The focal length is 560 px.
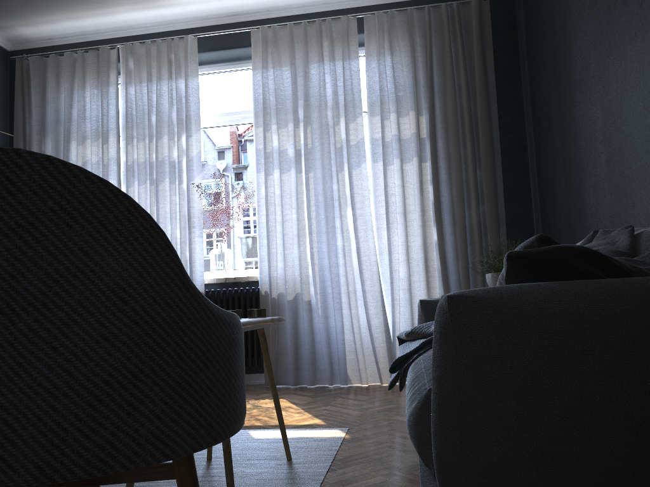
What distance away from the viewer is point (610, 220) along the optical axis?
261cm

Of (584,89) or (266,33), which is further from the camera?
(266,33)

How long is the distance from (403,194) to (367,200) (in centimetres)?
27

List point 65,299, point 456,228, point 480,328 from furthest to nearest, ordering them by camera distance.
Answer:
point 456,228 → point 480,328 → point 65,299

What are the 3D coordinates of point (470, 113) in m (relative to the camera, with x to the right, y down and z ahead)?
(1.05, -1.01, 4.07)

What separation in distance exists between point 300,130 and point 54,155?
6.71 ft

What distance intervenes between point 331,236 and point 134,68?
6.93 ft

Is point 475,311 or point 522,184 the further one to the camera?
point 522,184

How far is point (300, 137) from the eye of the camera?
14.0 ft

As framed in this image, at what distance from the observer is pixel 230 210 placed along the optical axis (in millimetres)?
4744

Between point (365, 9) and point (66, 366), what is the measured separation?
4.32 meters

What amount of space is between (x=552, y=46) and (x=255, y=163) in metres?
2.20

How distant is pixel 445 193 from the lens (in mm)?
4087

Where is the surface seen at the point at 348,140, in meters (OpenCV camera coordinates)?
(0.18, -0.83, 4.19)

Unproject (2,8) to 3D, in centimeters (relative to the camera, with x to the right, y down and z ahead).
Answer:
(-251, -190, 437)

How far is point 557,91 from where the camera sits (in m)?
3.36

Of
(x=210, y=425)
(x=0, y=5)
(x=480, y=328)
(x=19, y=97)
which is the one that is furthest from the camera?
(x=19, y=97)

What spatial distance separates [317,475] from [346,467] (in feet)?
0.46

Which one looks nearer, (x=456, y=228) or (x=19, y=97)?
(x=456, y=228)

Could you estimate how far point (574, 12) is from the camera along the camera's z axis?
294cm

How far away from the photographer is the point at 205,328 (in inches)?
36.6

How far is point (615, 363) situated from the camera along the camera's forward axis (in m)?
0.79

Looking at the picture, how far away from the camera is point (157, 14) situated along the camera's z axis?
4.57 meters
